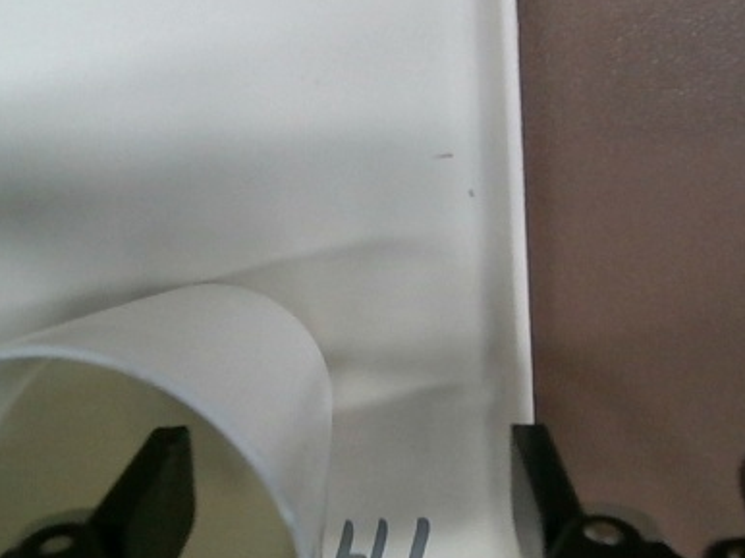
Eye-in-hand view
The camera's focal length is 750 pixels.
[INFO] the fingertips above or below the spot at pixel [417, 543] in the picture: Above.
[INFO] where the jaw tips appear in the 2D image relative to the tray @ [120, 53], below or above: Below.
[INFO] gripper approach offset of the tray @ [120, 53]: 3.2 cm.
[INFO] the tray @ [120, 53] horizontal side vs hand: Left.
